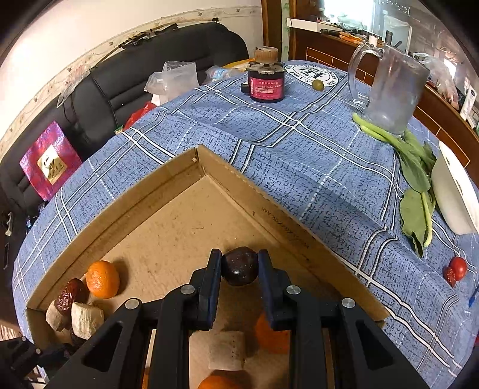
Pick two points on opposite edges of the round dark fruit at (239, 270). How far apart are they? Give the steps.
True size ≈ 2.7 cm
Edge pixels: (239, 246), (239, 286)
Size in the image = 286 − 246 = 40 px
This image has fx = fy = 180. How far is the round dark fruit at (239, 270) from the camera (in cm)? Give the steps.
Distance from the camera = focal length × true size ÷ size in the image = 180 × 2.7 ÷ 40 = 12.2 cm
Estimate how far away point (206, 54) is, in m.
0.766
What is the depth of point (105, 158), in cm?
21.1
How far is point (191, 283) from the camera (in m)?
0.086
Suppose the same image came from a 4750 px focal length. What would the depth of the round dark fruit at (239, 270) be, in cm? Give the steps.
Distance from the camera = focal length × true size ÷ size in the image = 4750 × 2.7 ÷ 40 = 320.6 cm
